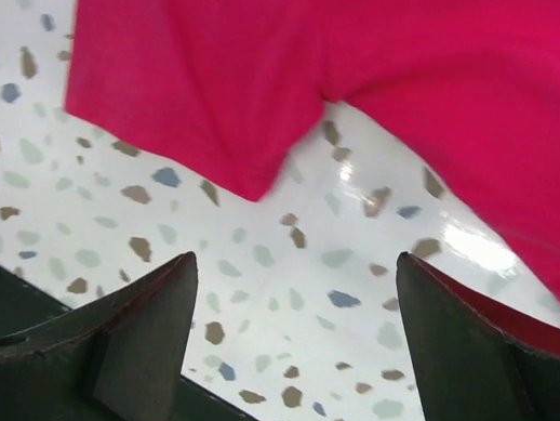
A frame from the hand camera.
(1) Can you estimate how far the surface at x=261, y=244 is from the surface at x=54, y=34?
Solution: 180mm
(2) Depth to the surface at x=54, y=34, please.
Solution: 264mm
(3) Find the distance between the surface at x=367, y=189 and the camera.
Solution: 239mm
